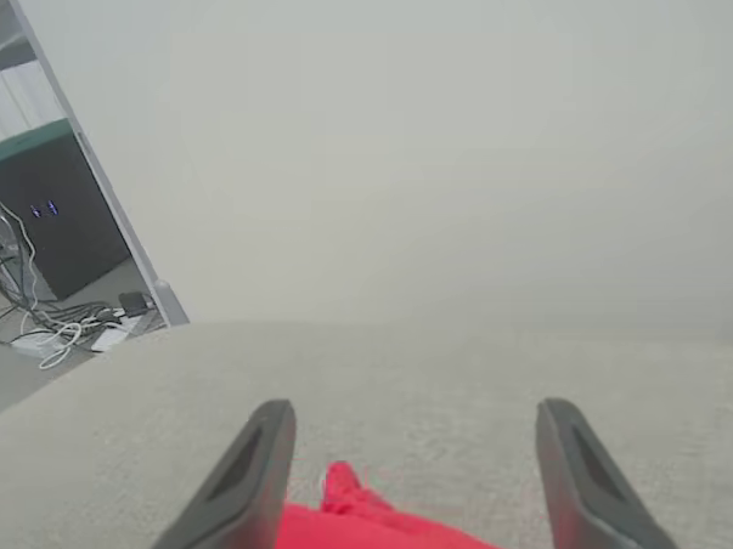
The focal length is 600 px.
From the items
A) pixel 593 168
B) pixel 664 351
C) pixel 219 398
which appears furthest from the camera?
pixel 593 168

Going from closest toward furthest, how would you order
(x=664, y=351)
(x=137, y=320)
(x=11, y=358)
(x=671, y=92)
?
(x=664, y=351)
(x=671, y=92)
(x=137, y=320)
(x=11, y=358)

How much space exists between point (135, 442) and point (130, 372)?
0.448 ft

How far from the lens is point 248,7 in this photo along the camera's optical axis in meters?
0.738

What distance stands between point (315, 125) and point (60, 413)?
17.72 inches

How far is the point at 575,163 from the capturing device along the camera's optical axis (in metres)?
0.595

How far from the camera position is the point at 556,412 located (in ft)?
0.312

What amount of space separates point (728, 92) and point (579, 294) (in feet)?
0.788

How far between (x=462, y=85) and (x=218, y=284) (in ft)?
1.865

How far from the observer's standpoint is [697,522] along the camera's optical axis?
7.51 inches

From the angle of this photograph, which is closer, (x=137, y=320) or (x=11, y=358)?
(x=137, y=320)

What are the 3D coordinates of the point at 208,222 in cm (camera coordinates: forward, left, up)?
(96.9, 24.4, 7.6)

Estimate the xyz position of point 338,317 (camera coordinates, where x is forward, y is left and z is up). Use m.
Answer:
(0.900, 0.042, -0.066)

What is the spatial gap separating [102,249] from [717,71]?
6.181 feet

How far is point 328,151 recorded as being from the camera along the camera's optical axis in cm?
76.8

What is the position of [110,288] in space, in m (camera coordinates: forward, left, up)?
(1.908, 0.786, -0.049)

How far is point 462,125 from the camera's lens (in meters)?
0.648

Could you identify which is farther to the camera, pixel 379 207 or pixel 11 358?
pixel 11 358

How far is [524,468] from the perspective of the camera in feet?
0.794

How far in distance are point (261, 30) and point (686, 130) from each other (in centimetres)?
47.5

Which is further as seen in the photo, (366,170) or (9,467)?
(366,170)

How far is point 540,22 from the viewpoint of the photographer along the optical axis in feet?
1.841

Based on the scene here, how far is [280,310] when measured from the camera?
97.1cm
